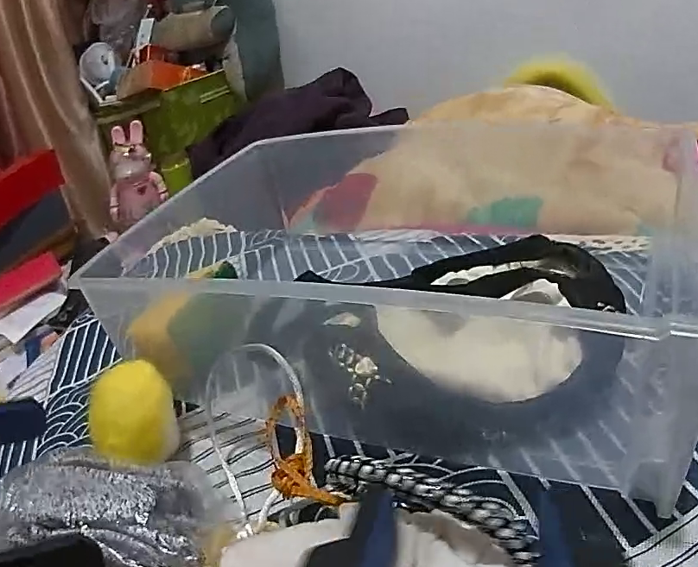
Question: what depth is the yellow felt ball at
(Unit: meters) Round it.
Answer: about 0.20 metres

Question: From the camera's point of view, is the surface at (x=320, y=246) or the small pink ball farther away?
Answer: small pink ball not found

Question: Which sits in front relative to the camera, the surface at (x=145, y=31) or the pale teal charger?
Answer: no pale teal charger in this image

